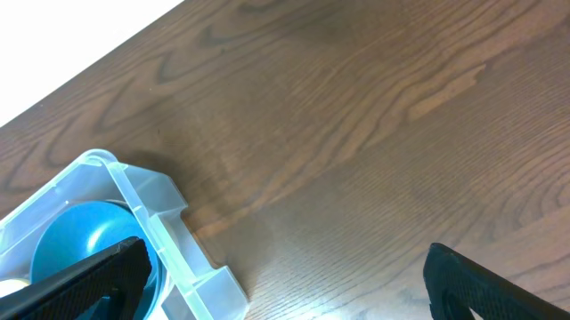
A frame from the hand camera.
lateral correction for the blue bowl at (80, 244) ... left
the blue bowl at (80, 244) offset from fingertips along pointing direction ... 9in
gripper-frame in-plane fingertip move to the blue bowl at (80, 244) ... left 11in / down 8in
